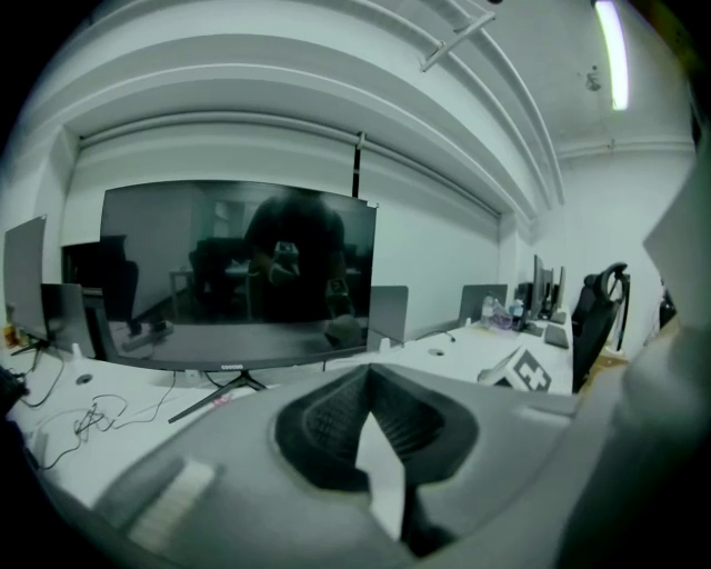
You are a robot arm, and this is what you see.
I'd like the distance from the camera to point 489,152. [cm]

62.2 centimeters

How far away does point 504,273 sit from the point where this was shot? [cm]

107.0 centimeters

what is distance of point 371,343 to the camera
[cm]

49.8 centimeters

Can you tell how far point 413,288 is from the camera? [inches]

29.4 inches

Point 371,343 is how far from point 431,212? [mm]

676 millimeters

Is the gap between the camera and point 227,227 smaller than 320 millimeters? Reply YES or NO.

YES

